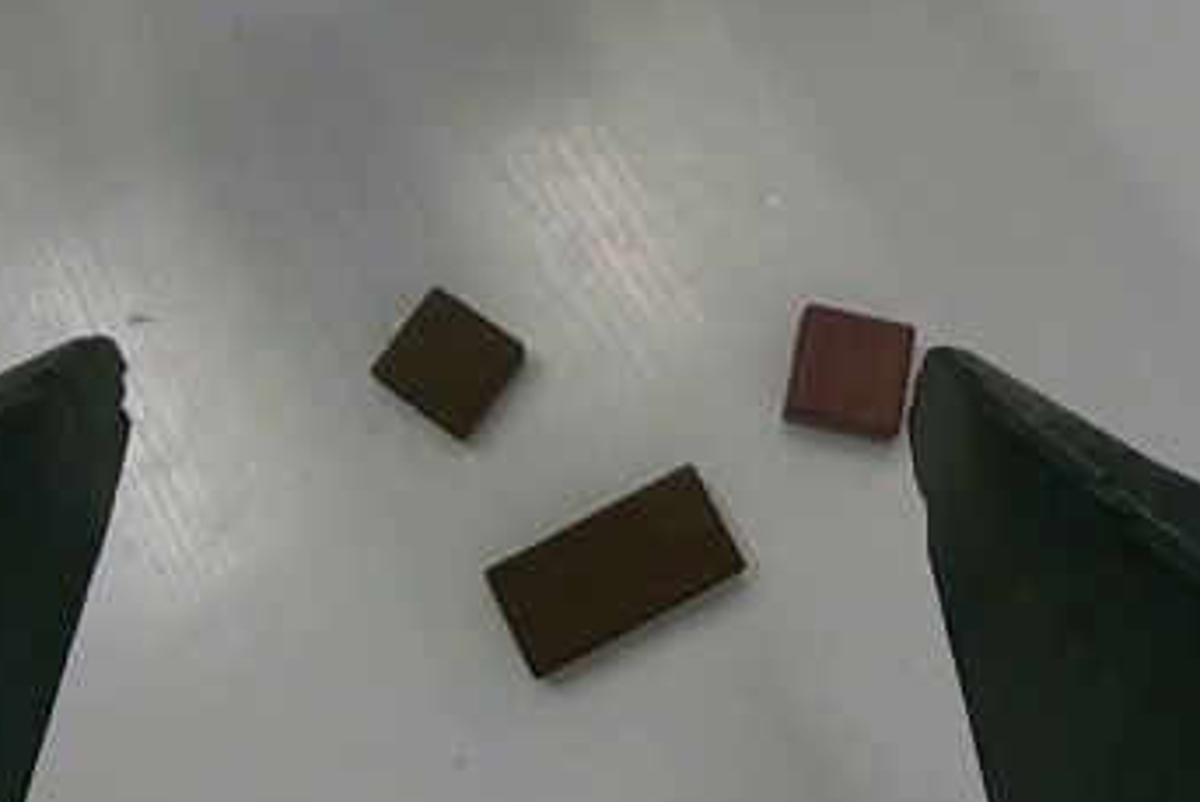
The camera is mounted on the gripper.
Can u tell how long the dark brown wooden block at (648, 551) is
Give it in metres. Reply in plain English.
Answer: From one end to the other, the dark brown wooden block at (648, 551) is roughly 0.058 m.
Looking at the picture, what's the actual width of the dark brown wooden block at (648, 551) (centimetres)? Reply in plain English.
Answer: The width of the dark brown wooden block at (648, 551) is 2.9 cm.
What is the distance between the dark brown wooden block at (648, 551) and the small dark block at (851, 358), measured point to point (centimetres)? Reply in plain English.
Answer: The straight-line distance between the dark brown wooden block at (648, 551) and the small dark block at (851, 358) is 7.2 cm.
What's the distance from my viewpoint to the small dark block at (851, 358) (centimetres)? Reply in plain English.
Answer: The small dark block at (851, 358) lies at roughly 35.7 cm from the camera.
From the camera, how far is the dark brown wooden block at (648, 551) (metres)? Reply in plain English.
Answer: In this image, the depth of the dark brown wooden block at (648, 551) is roughly 0.344 m.
